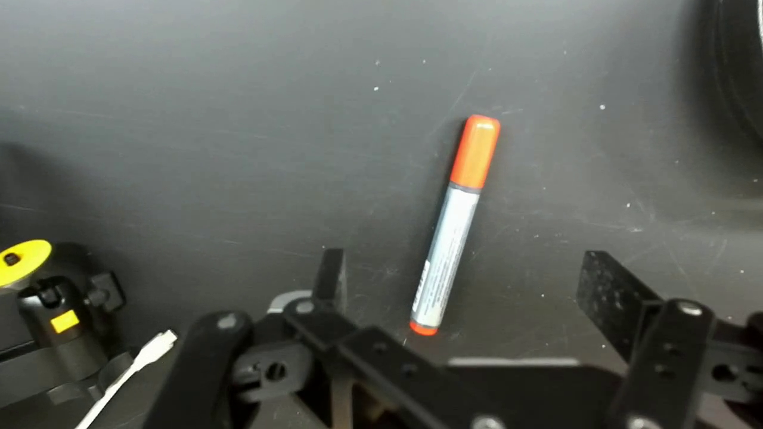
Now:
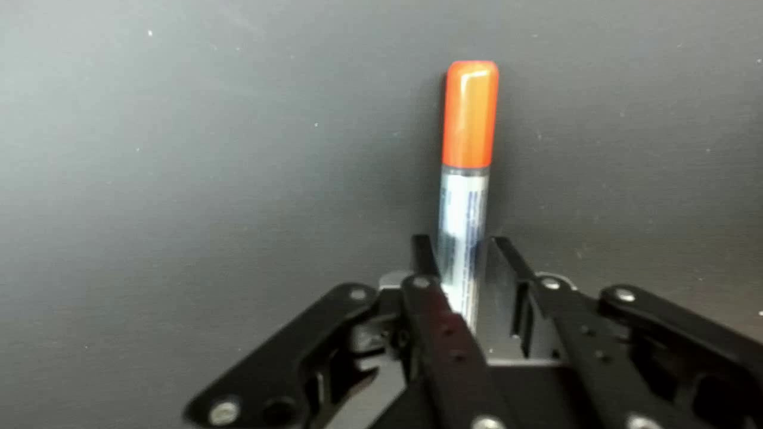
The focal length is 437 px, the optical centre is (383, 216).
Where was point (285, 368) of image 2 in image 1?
on the gripper
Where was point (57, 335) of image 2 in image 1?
out of view
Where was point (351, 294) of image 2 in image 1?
on the gripper
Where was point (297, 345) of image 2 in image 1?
on the gripper
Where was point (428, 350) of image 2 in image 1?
on the gripper
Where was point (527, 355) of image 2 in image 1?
on the gripper
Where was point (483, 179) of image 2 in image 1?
moved
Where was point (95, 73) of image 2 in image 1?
out of view
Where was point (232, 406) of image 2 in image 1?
on the gripper
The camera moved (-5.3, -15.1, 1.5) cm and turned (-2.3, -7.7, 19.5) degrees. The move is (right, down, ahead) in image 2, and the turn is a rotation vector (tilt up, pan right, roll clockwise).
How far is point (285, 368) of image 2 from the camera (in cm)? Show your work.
Match in image 1: it moves with the camera, so can't triangulate
Depth by eye ≈ 9.1 cm
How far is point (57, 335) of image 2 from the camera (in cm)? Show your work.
Match in image 1: out of view, so can't triangulate
Depth by eye ≈ 21.0 cm
